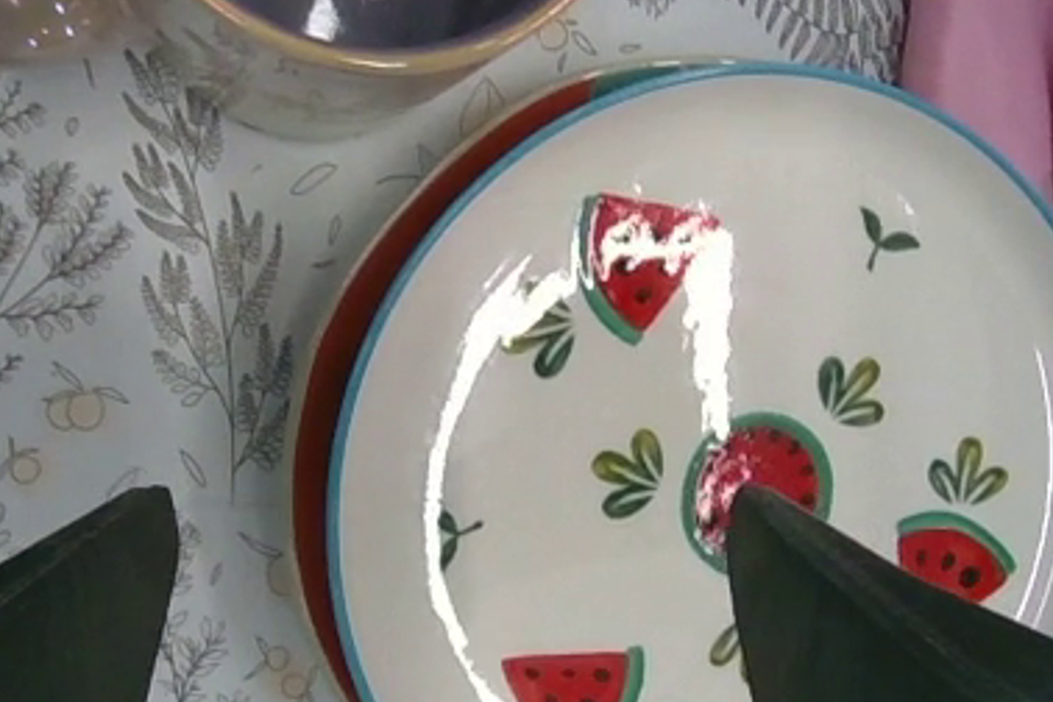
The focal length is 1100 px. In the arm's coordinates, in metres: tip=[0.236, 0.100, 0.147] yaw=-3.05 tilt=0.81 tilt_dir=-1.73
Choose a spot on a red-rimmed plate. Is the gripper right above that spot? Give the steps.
Red-rimmed plate: at (321, 444)
Where the gripper would land: (349, 425)
Error right in the picture ~ -0.003 m
Error up in the picture ~ -0.007 m
Picture right, in the arm's axes = (cos(yaw), sin(yaw)) = (cos(-3.05), sin(-3.05)) = (-0.996, -0.091)
Picture up, in the arm's axes = (-sin(yaw), cos(yaw)) = (0.091, -0.996)
Move = error right * picture right + error up * picture up = -0.003 * (-0.996, -0.091) + (-0.007) * (0.091, -0.996) = (0.002, 0.007) m
New position = tip + move = (0.236, 0.100) + (0.002, 0.007) = (0.238, 0.107) m
Length of the move = sqrt(0.002**2 + 0.007**2) = 0.007 m
Lined up (within 0.02 m)? 0.007 < 0.02, so yes
